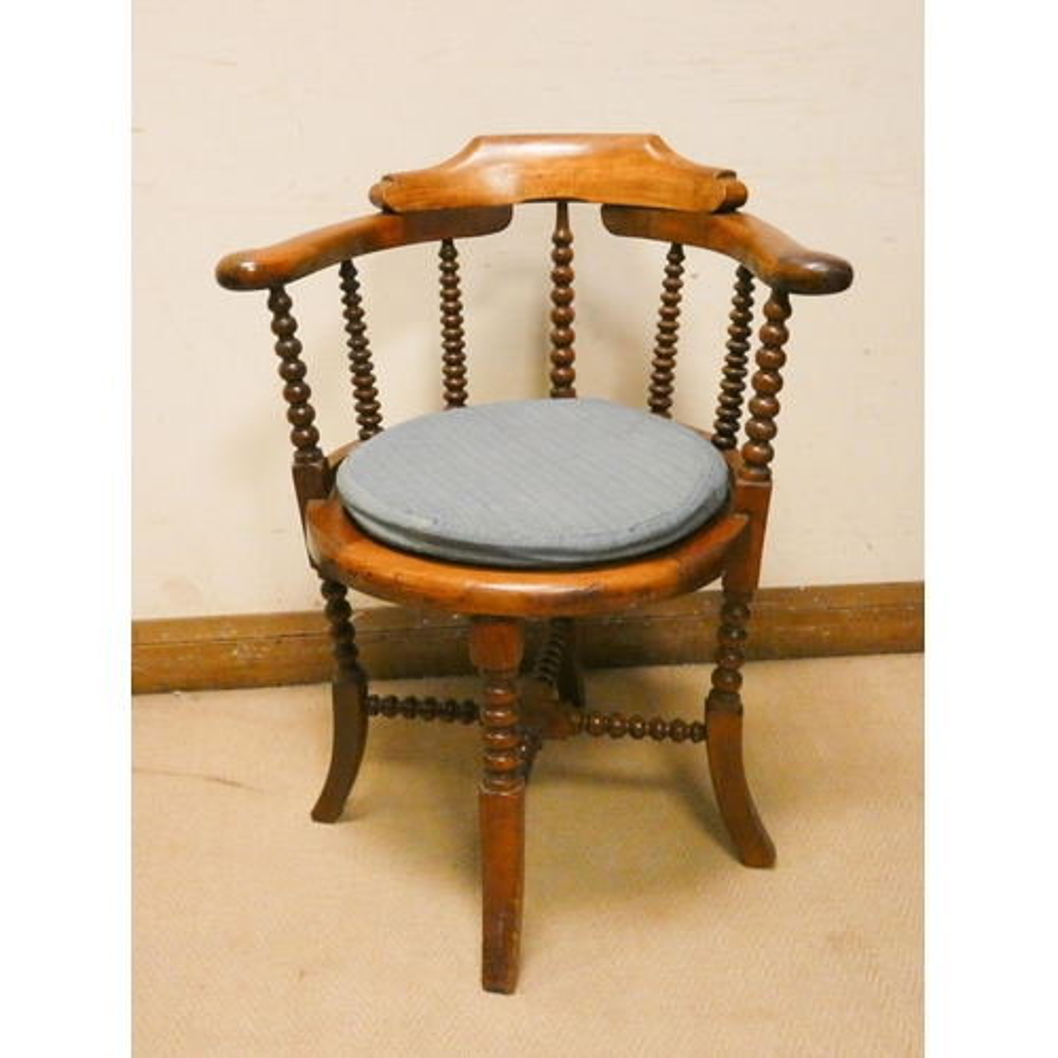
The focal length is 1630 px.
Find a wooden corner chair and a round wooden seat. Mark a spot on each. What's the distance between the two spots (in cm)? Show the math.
Wooden corner chair: at (540, 472), depth ≈ 159.2 cm
Round wooden seat: at (517, 587), depth ≈ 147.9 cm
Difference across the image ≈ 11.0 cm
Depth difference = 159.2 - 147.9 = 11.3 cm
Straight-line distance = √(difference across the image² + depth difference²) = √(11.0² + 11.3²) = 15.8 cm
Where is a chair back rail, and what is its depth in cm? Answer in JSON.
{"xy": [561, 176], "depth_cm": 180.1}
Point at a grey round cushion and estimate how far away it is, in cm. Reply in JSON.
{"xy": [532, 483], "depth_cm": 156.9}
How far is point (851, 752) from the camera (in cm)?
202.2
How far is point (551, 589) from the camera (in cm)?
147.6
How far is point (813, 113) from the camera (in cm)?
197.2
